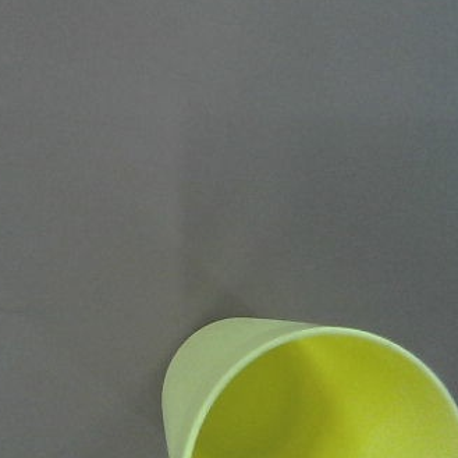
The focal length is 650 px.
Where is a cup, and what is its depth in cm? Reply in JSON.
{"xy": [269, 398], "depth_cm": 23.4}
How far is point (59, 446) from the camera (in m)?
0.227
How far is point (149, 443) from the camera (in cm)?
23.1
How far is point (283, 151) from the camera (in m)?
0.251
